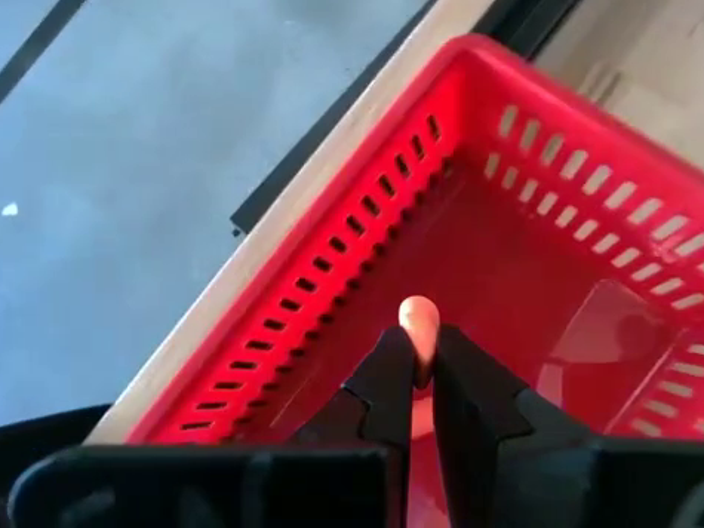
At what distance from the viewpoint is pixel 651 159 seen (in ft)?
0.346

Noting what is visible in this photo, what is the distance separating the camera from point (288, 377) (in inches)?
6.55

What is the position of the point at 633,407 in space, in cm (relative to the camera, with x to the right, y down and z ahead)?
(8.8, 4.5, 14.4)

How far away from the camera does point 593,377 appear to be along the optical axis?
0.484 ft

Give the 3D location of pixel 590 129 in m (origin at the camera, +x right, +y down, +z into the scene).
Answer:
(0.057, -0.032, 0.111)

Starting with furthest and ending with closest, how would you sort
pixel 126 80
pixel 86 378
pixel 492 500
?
pixel 126 80 → pixel 86 378 → pixel 492 500

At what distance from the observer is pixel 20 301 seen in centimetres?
110.4

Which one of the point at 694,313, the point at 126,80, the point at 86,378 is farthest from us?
the point at 126,80

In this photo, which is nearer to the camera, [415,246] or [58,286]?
[415,246]

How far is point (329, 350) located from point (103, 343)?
101.4 centimetres

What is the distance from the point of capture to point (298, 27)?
105.1cm

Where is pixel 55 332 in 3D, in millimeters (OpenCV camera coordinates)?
(-639, 149, 1066)

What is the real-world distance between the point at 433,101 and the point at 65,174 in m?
1.221

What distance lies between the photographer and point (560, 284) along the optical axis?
0.153 metres

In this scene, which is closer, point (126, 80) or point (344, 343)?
point (344, 343)

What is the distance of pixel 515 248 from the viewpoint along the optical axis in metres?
0.159

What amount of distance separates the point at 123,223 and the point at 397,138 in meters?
1.076

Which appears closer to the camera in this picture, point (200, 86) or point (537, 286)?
point (537, 286)

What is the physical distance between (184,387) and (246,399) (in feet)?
0.114

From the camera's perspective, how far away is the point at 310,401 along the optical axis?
0.547 feet

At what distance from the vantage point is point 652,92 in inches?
6.37

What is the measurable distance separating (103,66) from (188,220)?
0.464 meters

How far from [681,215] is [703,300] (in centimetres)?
3.7
